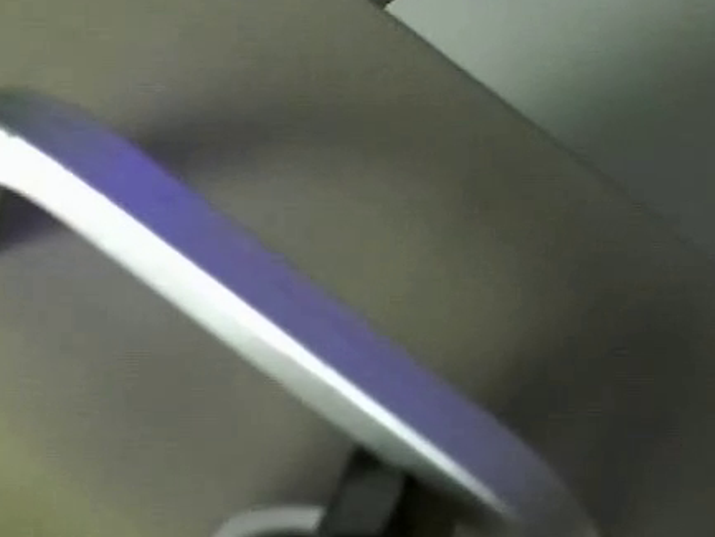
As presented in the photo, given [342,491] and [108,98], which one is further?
[108,98]

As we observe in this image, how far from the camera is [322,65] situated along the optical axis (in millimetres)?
187

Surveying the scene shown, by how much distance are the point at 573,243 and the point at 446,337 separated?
27mm

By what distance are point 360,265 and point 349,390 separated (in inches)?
1.75

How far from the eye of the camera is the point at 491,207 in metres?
0.180

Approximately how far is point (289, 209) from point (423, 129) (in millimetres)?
26

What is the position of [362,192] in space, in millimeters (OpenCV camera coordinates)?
(1, -11, 177)

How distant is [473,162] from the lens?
18.4 centimetres

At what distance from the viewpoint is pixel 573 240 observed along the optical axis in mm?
180

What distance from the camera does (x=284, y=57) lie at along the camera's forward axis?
0.612 feet

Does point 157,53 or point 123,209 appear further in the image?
point 157,53

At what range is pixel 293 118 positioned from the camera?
0.181 m

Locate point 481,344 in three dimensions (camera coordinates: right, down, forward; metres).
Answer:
(0.017, 0.011, 0.167)

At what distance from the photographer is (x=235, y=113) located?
17.9 centimetres

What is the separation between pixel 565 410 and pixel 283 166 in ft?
0.175

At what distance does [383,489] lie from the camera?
12.9 cm

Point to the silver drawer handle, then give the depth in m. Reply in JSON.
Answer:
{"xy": [250, 304], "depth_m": 0.127}
